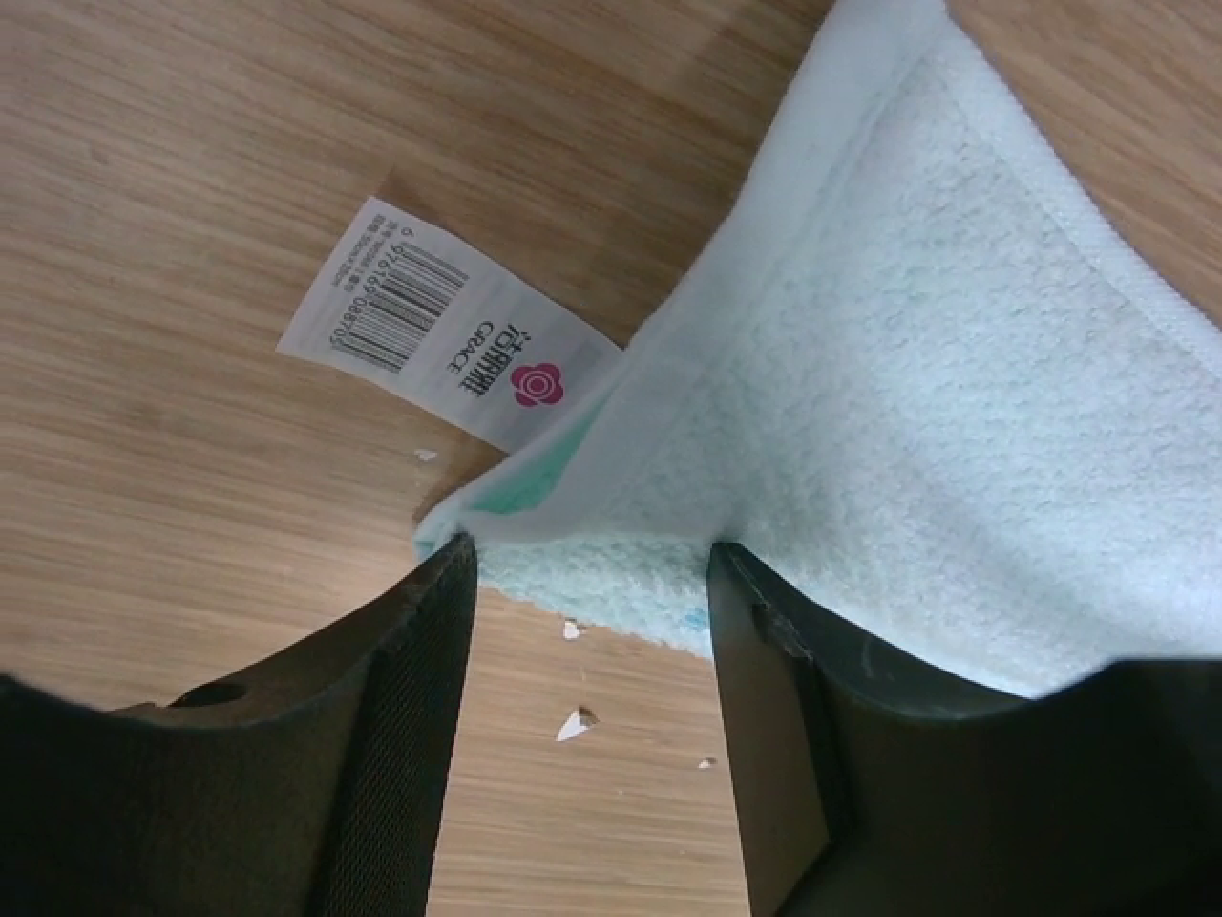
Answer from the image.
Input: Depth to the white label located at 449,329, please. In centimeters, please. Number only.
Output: 12.1
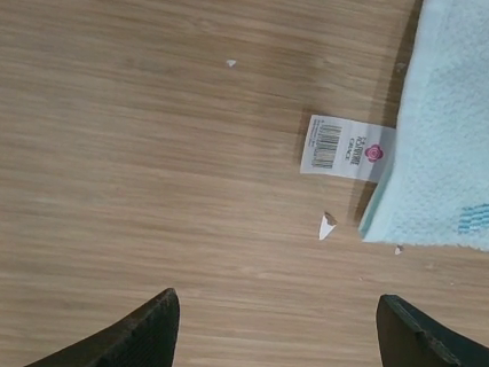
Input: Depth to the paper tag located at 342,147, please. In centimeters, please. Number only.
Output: 23.3
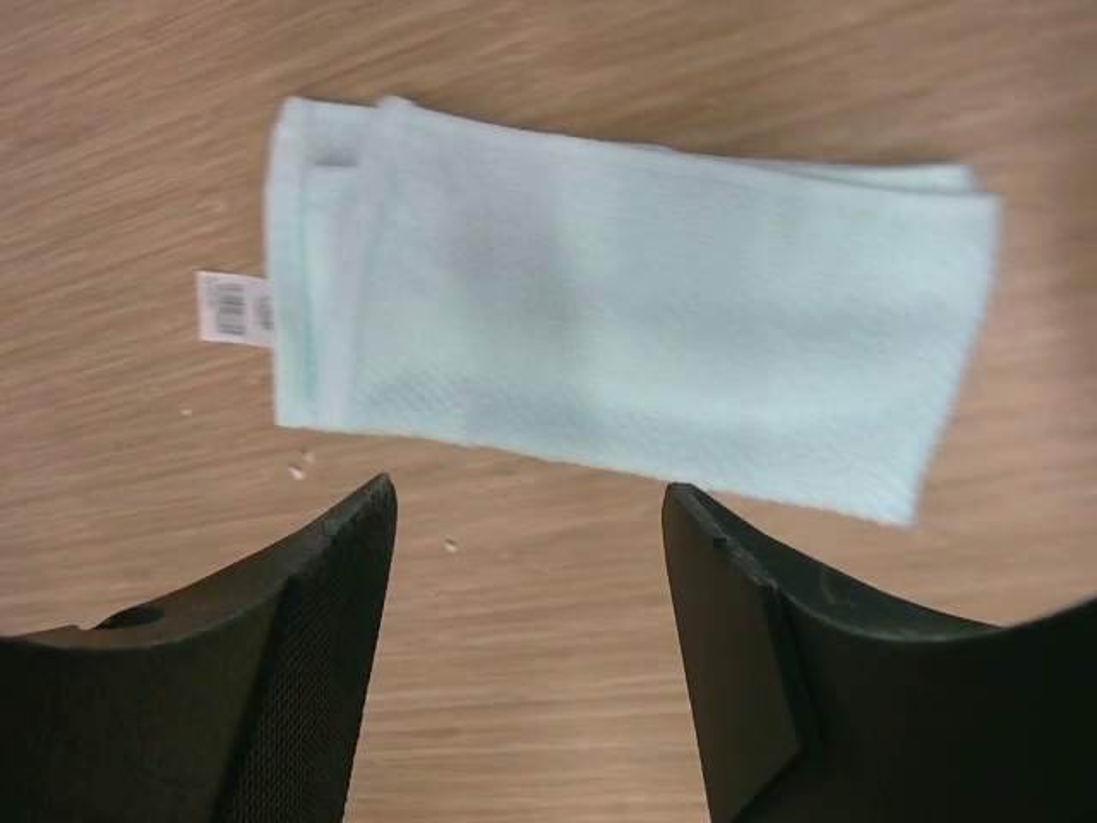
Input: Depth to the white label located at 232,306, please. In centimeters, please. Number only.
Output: 28.9
